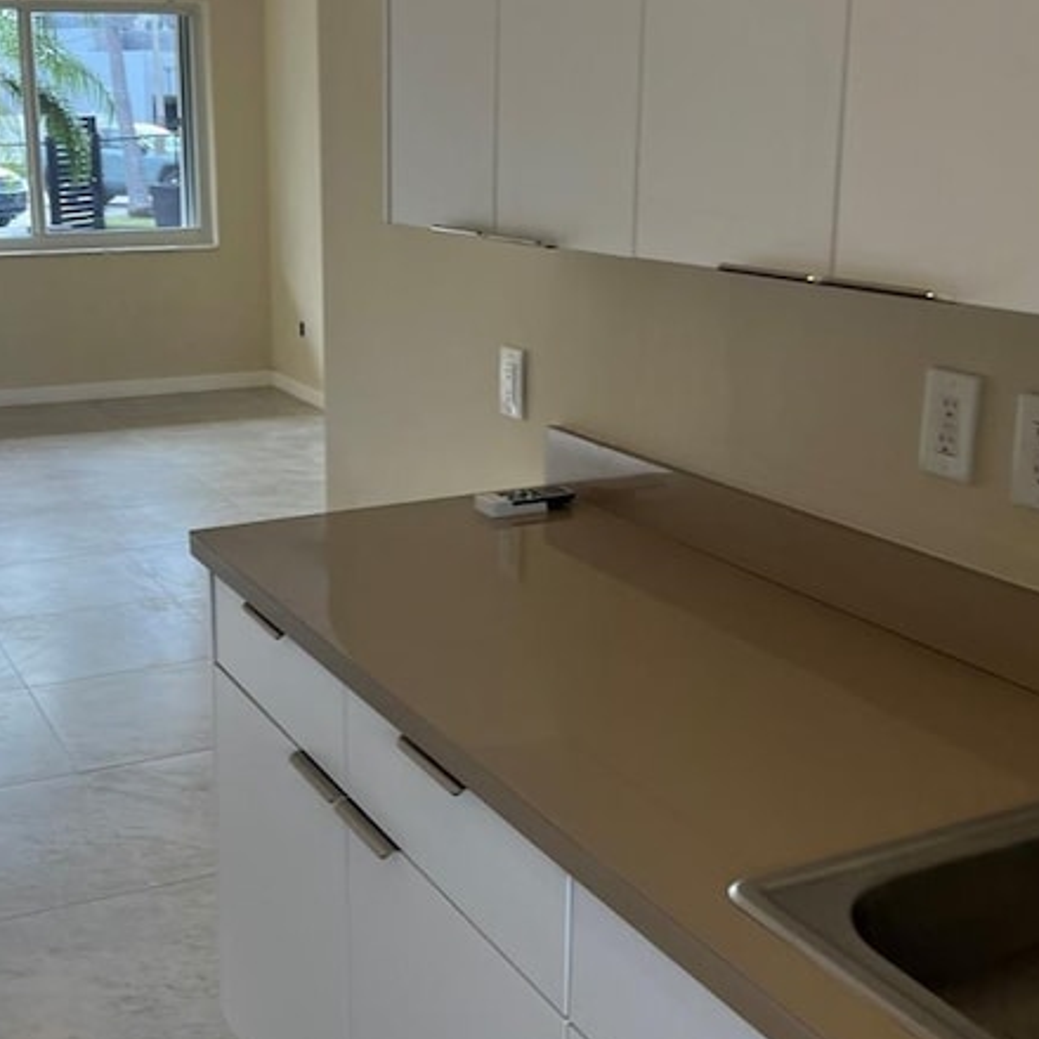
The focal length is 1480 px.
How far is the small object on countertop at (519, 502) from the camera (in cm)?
218.0
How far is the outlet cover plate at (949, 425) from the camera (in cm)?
158.0
